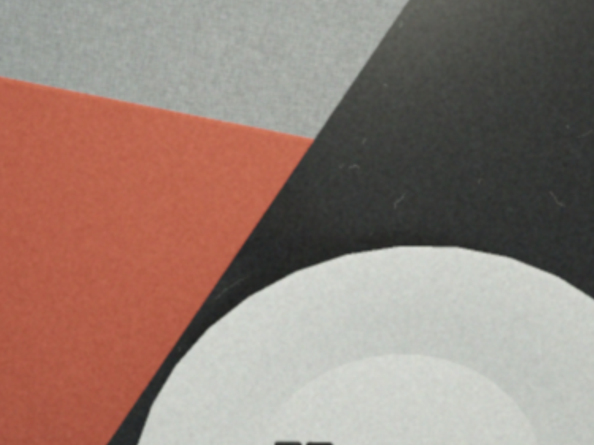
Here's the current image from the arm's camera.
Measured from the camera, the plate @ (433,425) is 9.5 inches away.
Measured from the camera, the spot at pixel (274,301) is 8.3 inches away.
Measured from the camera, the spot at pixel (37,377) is 9.1 inches away.
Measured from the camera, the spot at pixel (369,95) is 8.9 inches away.
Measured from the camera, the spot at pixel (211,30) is 36.2 inches away.
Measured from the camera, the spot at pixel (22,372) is 9.1 inches away.
